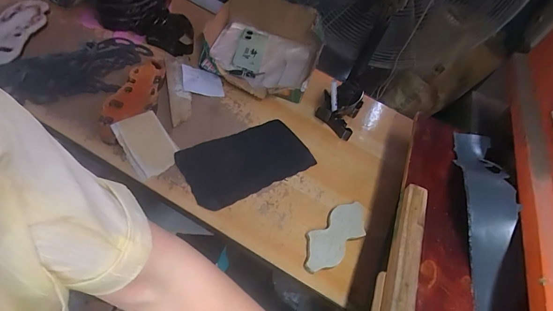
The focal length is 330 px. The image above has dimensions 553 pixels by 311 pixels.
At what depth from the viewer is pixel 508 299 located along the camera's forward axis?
0.500 m

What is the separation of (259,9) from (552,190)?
0.876 m

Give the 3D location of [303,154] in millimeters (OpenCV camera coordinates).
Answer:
(67, -2, 824)

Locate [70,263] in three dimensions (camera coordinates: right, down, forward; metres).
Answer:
(-0.146, 0.077, 0.236)

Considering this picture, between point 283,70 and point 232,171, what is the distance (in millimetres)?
354

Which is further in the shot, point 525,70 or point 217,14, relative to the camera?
point 217,14

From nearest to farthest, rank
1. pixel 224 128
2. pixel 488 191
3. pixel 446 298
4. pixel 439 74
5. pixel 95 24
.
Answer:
pixel 446 298 < pixel 488 191 < pixel 224 128 < pixel 95 24 < pixel 439 74

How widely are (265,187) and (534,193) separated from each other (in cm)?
48.0

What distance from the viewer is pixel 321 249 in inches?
26.29

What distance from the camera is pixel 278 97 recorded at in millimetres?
917

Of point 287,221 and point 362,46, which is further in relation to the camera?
point 362,46

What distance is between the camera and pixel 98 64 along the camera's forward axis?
84.3cm

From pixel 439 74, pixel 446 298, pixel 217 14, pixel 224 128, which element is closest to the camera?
pixel 446 298

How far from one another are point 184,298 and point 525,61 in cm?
83.0

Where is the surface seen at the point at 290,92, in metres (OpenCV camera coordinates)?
(0.036, -0.165, 0.879)

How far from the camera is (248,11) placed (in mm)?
1100

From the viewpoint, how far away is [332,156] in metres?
0.847

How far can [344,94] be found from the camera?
3.055 feet

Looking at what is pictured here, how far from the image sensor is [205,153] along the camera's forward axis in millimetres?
762

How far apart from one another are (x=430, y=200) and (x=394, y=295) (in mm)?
205

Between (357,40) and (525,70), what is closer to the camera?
(525,70)

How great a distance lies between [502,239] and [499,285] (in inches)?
2.77

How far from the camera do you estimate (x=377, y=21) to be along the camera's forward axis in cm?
96.7
